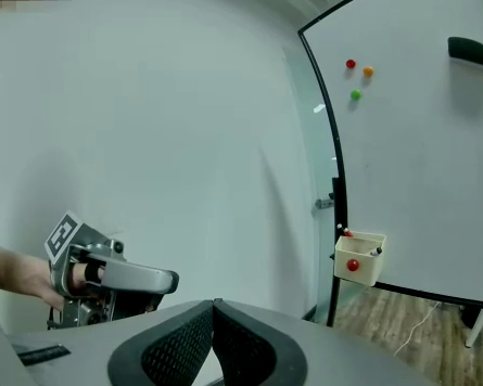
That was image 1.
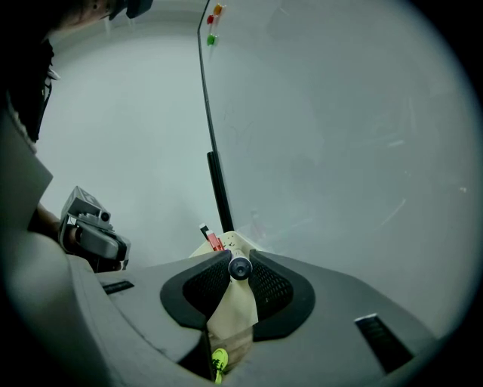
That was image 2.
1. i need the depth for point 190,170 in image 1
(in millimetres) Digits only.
661
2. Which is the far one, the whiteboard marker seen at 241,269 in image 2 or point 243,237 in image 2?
point 243,237 in image 2
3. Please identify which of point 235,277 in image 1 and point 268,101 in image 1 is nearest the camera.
point 235,277 in image 1
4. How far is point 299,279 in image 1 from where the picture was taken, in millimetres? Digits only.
1063
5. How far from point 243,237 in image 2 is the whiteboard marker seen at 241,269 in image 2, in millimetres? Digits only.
88
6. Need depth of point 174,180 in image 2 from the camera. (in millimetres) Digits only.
295
